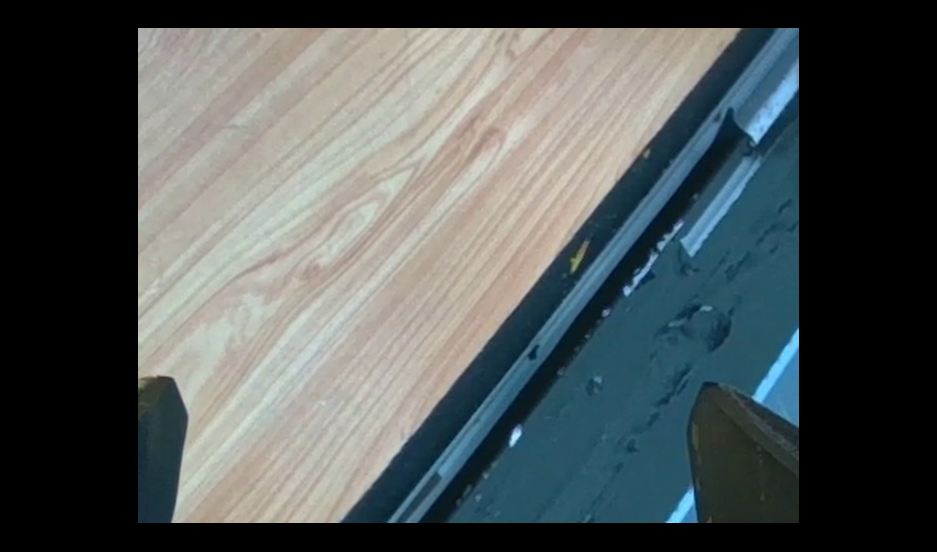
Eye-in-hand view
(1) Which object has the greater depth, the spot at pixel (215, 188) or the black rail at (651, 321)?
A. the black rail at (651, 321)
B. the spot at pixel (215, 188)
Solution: A
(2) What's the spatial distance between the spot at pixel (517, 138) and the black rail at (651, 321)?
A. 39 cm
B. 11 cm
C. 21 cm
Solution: B
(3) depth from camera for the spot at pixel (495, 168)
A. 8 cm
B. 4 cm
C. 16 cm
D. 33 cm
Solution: D
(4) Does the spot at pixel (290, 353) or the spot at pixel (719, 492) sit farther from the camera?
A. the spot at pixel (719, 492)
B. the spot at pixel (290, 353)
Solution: B
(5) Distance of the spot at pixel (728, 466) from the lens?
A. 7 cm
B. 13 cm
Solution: B
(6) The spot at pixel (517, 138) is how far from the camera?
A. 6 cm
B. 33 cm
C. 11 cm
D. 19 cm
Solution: B
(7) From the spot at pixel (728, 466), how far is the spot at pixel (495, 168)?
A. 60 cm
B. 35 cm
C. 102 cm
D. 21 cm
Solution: D
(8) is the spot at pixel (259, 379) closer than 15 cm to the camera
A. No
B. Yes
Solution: A
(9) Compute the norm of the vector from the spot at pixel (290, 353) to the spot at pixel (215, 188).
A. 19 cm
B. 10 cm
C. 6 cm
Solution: C
